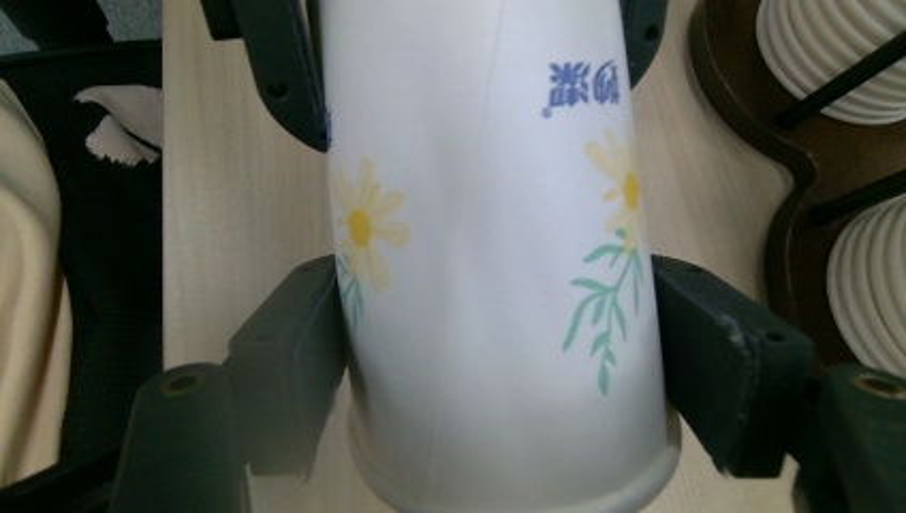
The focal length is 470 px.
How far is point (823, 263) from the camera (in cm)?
15.8
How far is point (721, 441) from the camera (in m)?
0.06
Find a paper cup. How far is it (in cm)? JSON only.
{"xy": [511, 417], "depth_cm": 5.8}
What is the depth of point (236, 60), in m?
0.18
